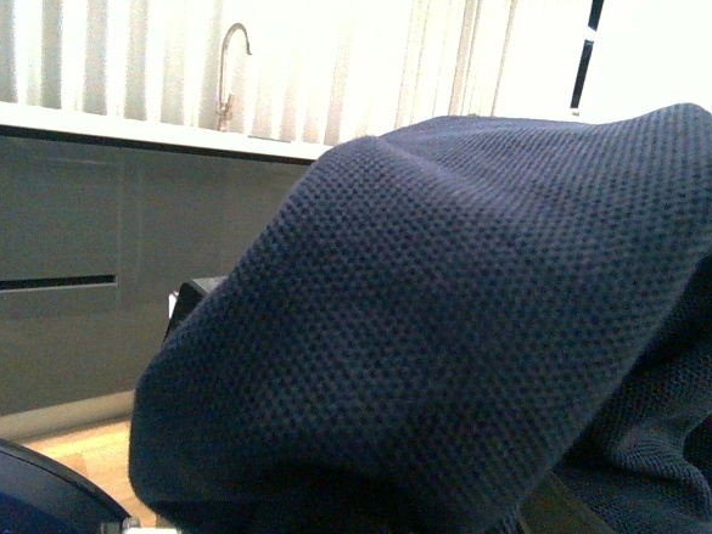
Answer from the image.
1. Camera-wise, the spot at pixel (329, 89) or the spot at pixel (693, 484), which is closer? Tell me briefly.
Pretty sure it's the spot at pixel (693, 484).
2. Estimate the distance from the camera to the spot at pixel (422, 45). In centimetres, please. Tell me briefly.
210.0 centimeters or so.
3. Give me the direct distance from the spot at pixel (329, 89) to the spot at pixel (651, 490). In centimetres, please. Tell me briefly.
About 188.1 centimeters, straight-line.
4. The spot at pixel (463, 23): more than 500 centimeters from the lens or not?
nope
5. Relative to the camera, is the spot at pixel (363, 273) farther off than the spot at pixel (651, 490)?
nope
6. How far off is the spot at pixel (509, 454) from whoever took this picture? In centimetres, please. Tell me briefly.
Close to 5.9 centimeters.
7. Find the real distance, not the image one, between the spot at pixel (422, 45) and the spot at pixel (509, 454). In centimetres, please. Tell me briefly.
About 228.5 centimeters apart.
